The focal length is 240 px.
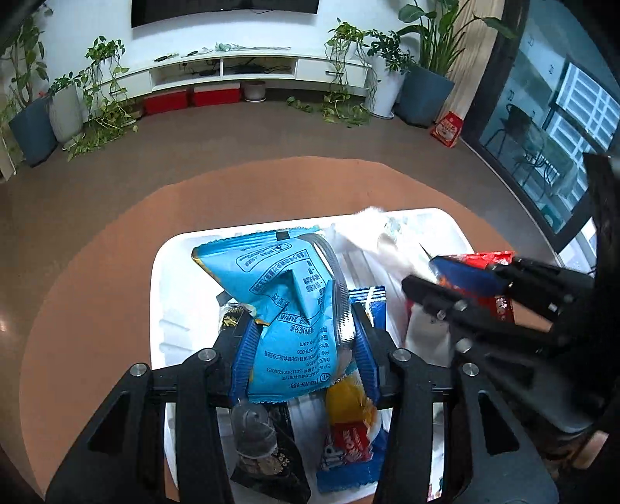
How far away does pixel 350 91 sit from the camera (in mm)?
1472

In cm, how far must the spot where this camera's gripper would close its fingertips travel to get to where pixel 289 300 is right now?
3.0

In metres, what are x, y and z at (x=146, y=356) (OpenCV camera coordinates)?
(-0.117, 0.080, 0.138)

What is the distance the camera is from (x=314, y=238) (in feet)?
0.375

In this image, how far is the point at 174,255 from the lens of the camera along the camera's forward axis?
15.8 centimetres

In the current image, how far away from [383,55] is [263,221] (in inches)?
70.62

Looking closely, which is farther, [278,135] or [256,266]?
[278,135]

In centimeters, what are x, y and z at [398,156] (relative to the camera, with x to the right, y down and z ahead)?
(58.9, -57.7, 133.3)

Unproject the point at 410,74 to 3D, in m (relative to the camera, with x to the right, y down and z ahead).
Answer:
(0.834, -1.357, 1.364)

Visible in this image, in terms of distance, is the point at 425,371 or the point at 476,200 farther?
the point at 476,200

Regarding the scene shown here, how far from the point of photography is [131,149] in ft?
3.471

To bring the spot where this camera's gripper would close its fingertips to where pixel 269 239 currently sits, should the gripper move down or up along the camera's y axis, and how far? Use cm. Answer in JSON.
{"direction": "up", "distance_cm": 3.9}

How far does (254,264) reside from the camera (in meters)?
0.097

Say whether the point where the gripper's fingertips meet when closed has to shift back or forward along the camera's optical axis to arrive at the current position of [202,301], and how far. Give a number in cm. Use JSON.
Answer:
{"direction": "forward", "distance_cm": 2.5}

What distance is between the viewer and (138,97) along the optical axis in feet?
3.644

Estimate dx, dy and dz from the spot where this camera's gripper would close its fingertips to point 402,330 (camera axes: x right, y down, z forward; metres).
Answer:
(0.077, 0.029, 0.039)

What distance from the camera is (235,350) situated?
0.266 ft

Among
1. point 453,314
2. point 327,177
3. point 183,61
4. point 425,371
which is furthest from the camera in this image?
point 183,61

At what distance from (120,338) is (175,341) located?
0.065 m

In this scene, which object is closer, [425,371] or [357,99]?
[425,371]

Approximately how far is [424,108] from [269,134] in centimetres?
129.3

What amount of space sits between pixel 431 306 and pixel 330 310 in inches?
2.69

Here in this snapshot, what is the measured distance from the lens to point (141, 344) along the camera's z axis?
142 millimetres

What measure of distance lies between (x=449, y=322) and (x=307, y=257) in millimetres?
90

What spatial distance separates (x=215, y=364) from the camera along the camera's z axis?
7.1cm

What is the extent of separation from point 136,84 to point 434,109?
223.2 cm

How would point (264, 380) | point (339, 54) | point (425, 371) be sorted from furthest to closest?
point (339, 54) > point (264, 380) > point (425, 371)
